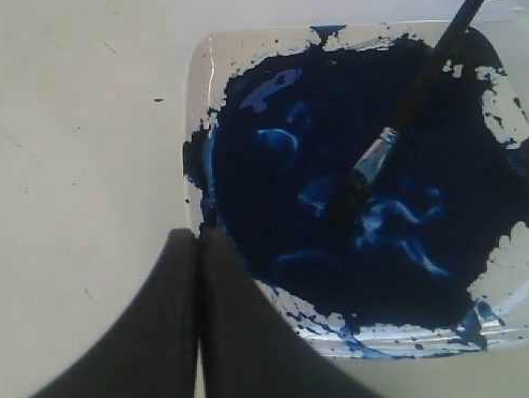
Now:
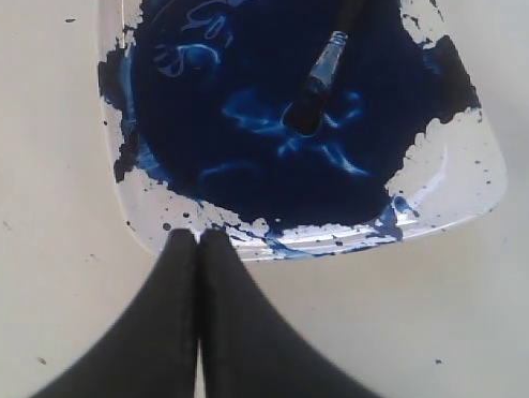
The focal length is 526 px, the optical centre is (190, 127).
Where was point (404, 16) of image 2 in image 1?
[486, 114]
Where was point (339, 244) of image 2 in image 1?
[420, 347]
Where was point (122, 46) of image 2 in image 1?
[206, 127]
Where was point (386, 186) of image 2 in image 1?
[468, 289]
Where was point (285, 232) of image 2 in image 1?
[362, 329]
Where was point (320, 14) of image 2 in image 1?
[400, 107]
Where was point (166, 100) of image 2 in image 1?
[245, 182]
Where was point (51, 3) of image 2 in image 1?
[142, 83]
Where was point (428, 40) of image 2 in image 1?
[513, 140]
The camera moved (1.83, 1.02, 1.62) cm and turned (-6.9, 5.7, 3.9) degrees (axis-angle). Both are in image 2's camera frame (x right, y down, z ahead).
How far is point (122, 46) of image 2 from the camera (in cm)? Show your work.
Same point in image 1: (206, 127)
Lens distortion: small
Without the rotation = (206, 127) rotated by (6.9, -5.7, -3.9) degrees = (151, 64)
Parallax in x = 151 - 122 = 29 px
Pixels from centre = 151 - 190 = -39 px
Depth = (focal length * move right - pixels from centre * move ahead) / parallax = (526 * 1.83 - (-39) * 1.62) / 29 = (962.58 - (-63.18)) / 29 = 1025.76 / 29 = 35.4 cm
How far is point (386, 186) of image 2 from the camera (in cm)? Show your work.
Same point in image 1: (468, 289)
Lens distortion: small
Without the rotation = (468, 289) rotated by (6.9, -5.7, -3.9) degrees = (405, 200)
Parallax in x = 405 - 386 = 19 px
Pixels from centre = 405 - 190 = 215 px
Depth = (focal length * move right - pixels from centre * move ahead) / parallax = (526 * 1.83 - 215 * 1.62) / 19 = (962.58 - 348.3) / 19 = 614.28 / 19 = 32.3 cm
